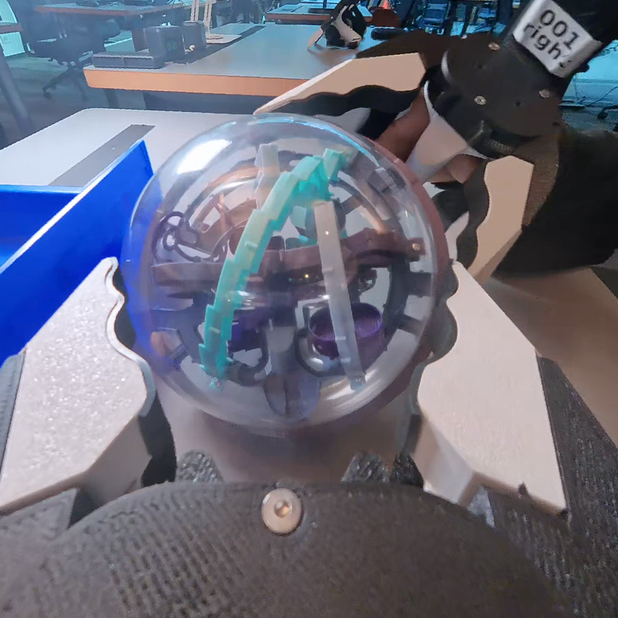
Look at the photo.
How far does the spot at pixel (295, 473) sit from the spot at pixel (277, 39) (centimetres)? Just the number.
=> 129.7
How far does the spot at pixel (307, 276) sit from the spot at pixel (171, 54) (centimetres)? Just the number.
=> 84.9
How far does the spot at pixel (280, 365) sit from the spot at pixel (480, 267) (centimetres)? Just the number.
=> 11.5
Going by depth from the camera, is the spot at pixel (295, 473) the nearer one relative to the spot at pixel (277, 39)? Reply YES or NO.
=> YES.
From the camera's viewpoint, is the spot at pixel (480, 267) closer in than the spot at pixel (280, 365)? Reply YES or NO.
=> NO.
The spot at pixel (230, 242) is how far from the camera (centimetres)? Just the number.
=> 11.4
